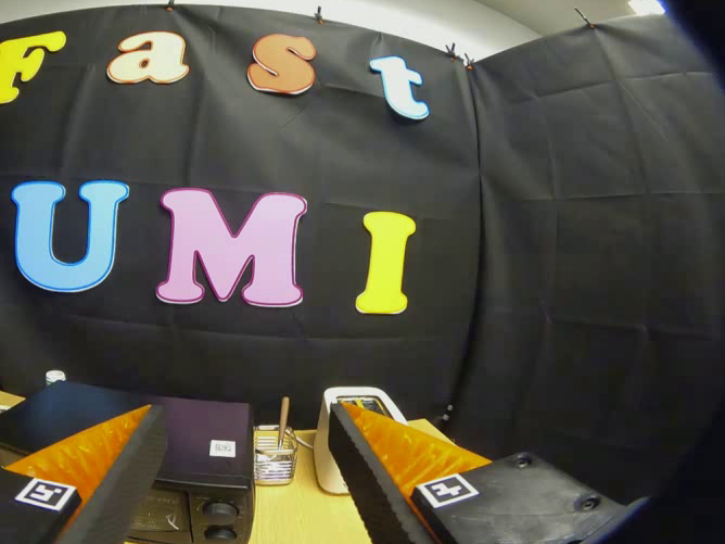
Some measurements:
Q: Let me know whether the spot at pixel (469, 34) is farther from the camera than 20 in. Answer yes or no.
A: Yes
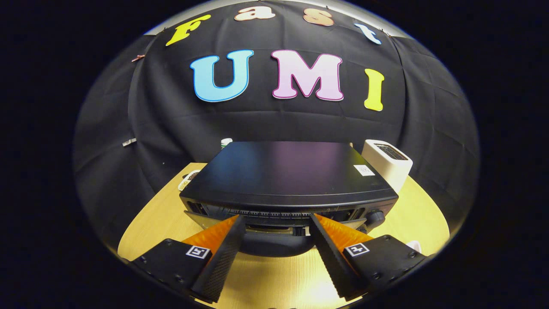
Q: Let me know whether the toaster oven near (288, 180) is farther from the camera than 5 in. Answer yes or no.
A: Yes
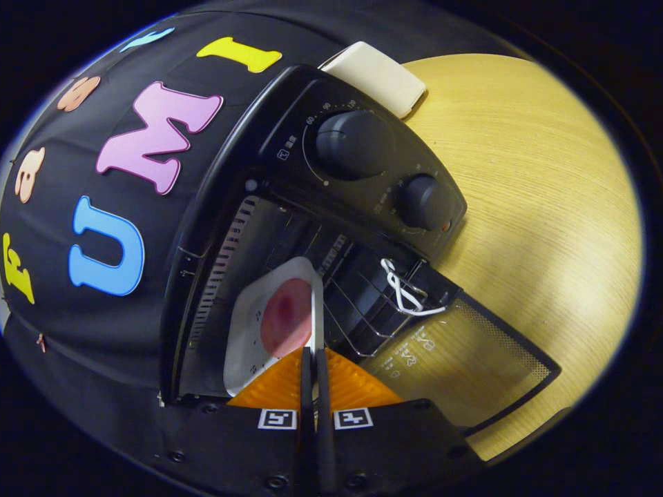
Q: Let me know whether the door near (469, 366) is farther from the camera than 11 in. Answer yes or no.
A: No
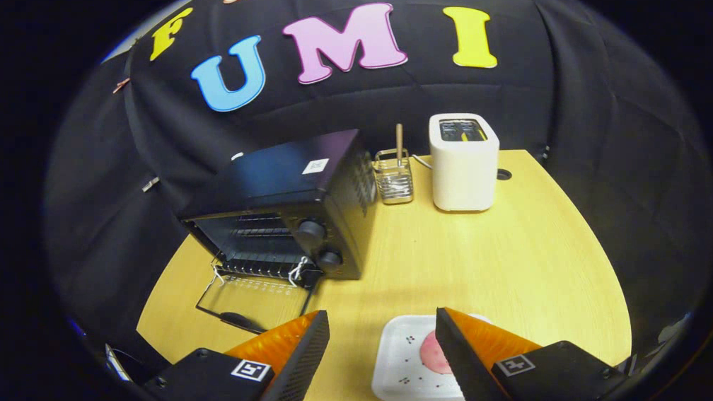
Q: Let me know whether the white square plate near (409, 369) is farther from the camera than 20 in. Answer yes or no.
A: No
